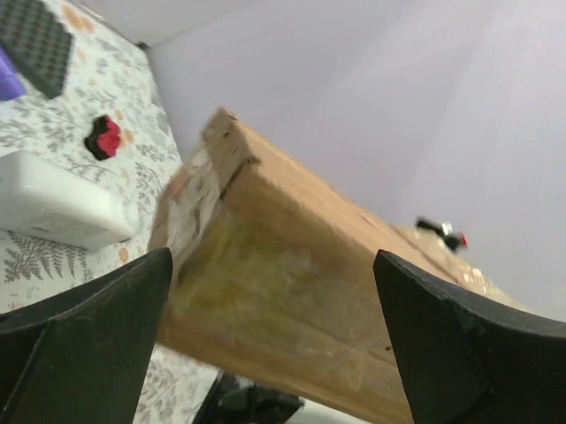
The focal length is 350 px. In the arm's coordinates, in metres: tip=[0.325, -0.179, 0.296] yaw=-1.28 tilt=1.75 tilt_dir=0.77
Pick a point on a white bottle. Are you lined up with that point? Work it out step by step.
White bottle: at (48, 202)
Spot straight below the gripper: (272, 257)
Offset right in the image: about -0.046 m
Offset up in the image: about 0.156 m
Image right, in the arm's axes = (cos(yaw), sin(yaw)) = (cos(-1.28), sin(-1.28)) = (0.287, -0.958)
Image up, in the arm's axes = (-sin(yaw), cos(yaw)) = (0.958, 0.287)
Move = offset right * image right + offset up * image up = -0.046 * (0.287, -0.958) + 0.156 * (0.958, 0.287) = (0.136, 0.089) m
New position = tip + move = (0.325, -0.179) + (0.136, 0.089) = (0.461, -0.090) m
Length of the move = sqrt(0.136^2 + 0.089^2) = 0.163 m
Lined up (within 0.02 m)? 0.163 >= 0.02, so no
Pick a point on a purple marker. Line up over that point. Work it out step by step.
Purple marker: at (14, 92)
Spot straight below the gripper: (272, 257)
Offset right in the image: about -0.160 m
Offset up in the image: about 0.259 m
Image right, in the arm's axes = (cos(yaw), sin(yaw)) = (cos(-1.28), sin(-1.28)) = (0.287, -0.958)
Image up, in the arm's axes = (-sin(yaw), cos(yaw)) = (0.958, 0.287)
Move = offset right * image right + offset up * image up = -0.160 * (0.287, -0.958) + 0.259 * (0.958, 0.287) = (0.202, 0.228) m
New position = tip + move = (0.325, -0.179) + (0.202, 0.228) = (0.527, 0.049) m
Length of the move = sqrt(0.202^2 + 0.228^2) = 0.305 m
Lined up already (within 0.02 m)? 0.305 >= 0.02, so no
